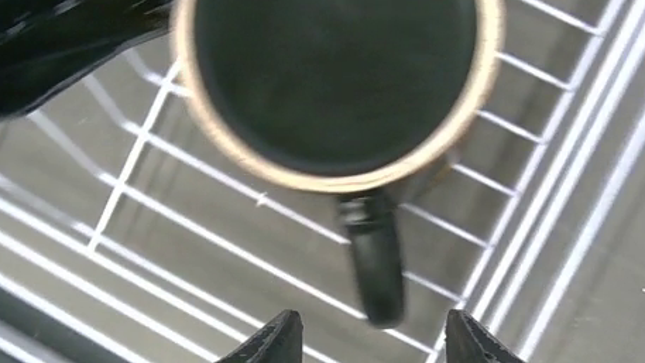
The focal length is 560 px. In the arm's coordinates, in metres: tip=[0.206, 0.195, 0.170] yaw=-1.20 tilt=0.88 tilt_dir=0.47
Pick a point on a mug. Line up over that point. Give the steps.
Mug: pixel (338, 26)
Going straight down, the gripper lands at: (390, 303)
Error right in the picture ≈ -0.014 m
Error up in the picture ≈ 0.088 m
Picture right, in the arm's axes = (cos(yaw), sin(yaw)) = (cos(-1.20), sin(-1.20)) = (0.362, -0.932)
Picture up, in the arm's axes = (-sin(yaw), cos(yaw)) = (0.932, 0.362)
Move = error right × picture right + error up × picture up = -0.014 × (0.362, -0.932) + 0.088 × (0.932, 0.362) = (0.077, 0.045) m
New position = tip + move = (0.206, 0.195) + (0.077, 0.045) = (0.283, 0.240) m
Length of the move = √(0.077² + 0.045²) = 0.089 m
Already lined up (within 0.02 m)? 0.089 ≥ 0.02, so no
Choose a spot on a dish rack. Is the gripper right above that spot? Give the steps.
Dish rack: pixel (62, 205)
Going straight down, the gripper lands at: (390, 303)
Error right in the picture ≈ -0.207 m
Error up in the picture ≈ 0.043 m
Picture right, in the arm's axes = (cos(yaw), sin(yaw)) = (cos(-1.20), sin(-1.20)) = (0.362, -0.932)
Picture up, in the arm's axes = (-sin(yaw), cos(yaw)) = (0.932, 0.362)
Move = error right × picture right + error up × picture up = -0.207 × (0.362, -0.932) + 0.043 × (0.932, 0.362) = (-0.035, 0.208) m
New position = tip + move = (0.206, 0.195) + (-0.035, 0.208) = (0.171, 0.403) m
Length of the move = √((-0.035)² + 0.208²) = 0.211 m
Lined up (within 0.02 m)? 0.211 ≥ 0.02, so no
